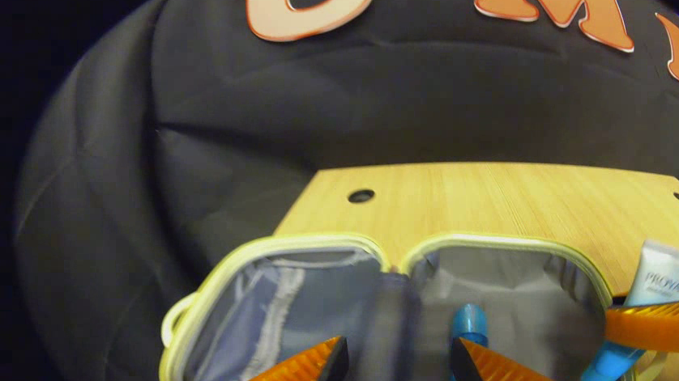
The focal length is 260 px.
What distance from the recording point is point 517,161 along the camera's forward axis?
0.51 m

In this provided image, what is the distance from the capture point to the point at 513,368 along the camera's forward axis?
66 mm

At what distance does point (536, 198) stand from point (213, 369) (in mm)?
610

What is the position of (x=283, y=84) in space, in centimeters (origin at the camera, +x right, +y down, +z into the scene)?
(-13.4, -26.8, 52.8)

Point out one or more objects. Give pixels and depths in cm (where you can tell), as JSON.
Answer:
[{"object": "white tube", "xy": [662, 276]}, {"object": "blue bottle", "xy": [467, 328], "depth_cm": 17.8}, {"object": "dark blurred bottle", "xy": [386, 340], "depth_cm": 17.2}]

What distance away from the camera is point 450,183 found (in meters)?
0.52

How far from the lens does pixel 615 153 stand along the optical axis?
1.181 feet

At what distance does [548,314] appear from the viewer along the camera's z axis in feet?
0.58

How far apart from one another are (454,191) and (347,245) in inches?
11.50

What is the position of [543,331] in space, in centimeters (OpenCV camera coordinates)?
(20.0, 15.7, 16.3)

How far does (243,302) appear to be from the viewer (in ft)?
0.98

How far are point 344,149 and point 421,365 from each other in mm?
535

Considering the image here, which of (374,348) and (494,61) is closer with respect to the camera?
(374,348)

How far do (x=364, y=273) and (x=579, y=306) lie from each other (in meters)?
0.26

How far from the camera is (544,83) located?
0.36 m

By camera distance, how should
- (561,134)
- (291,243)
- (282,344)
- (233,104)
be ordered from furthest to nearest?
1. (233,104)
2. (561,134)
3. (291,243)
4. (282,344)

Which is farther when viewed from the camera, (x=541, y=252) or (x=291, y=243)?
(x=291, y=243)

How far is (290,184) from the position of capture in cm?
72.3
